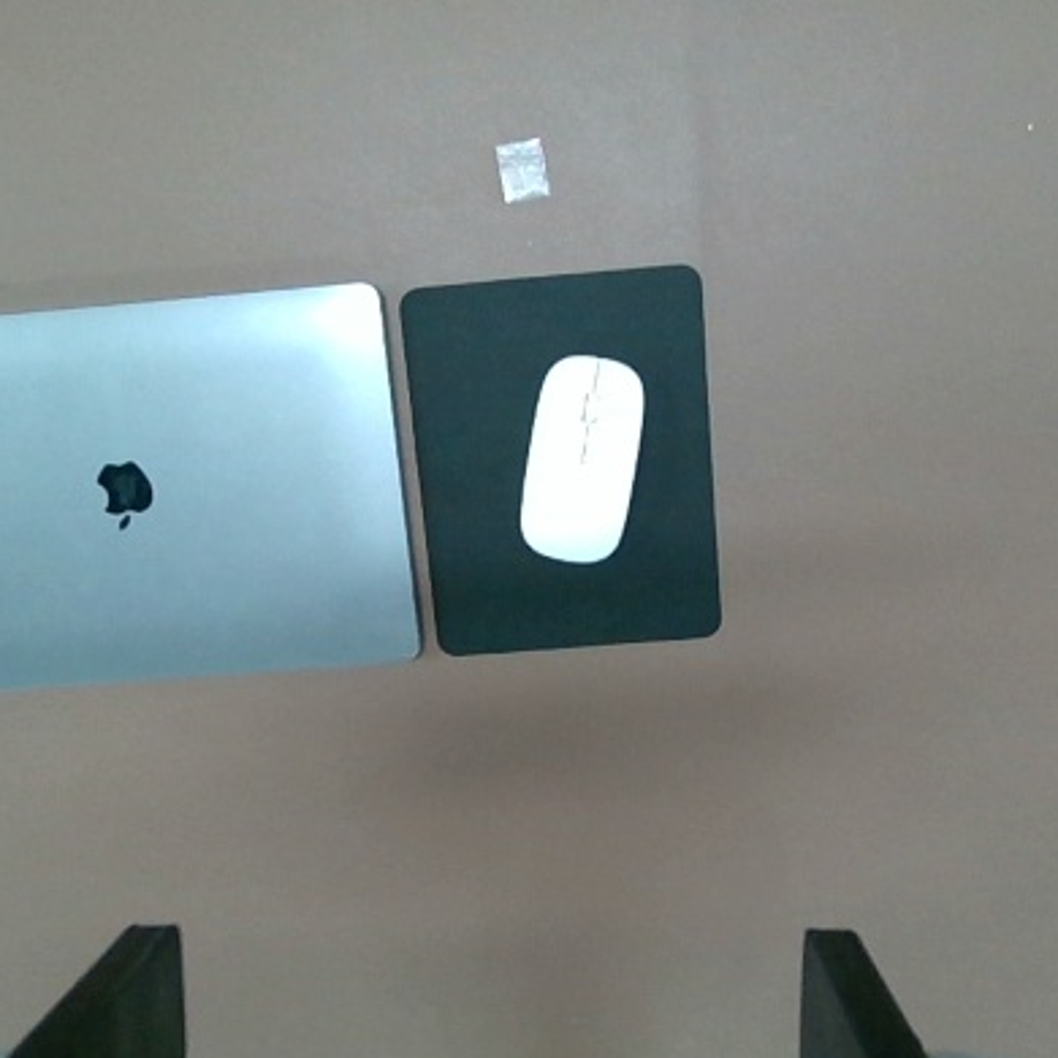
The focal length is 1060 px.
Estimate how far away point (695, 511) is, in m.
0.588
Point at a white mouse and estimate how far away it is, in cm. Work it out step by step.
Pixel: (581, 465)
Opposite edges: (566, 559), (597, 358)
Apparent span = sqrt((597 - 566)^2 + (559 - 358)^2) = 203 px
True span: about 11.3 cm
Distance = focal length * true span / apparent span = 1060 * 11.3 / 203 = 59.0 cm
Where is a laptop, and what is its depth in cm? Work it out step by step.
Pixel: (123, 492)
Opposite edges: (110, 308), (144, 678)
Apparent span = sqrt((144 - 110)^2 + (678 - 308)^2) = 372 px
True span: about 21.1 cm
Distance = focal length * true span / apparent span = 1060 * 21.1 / 372 = 60.1 cm
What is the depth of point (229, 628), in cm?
60.5
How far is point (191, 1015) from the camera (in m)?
0.664
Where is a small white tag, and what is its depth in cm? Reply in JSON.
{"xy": [519, 158], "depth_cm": 55.1}
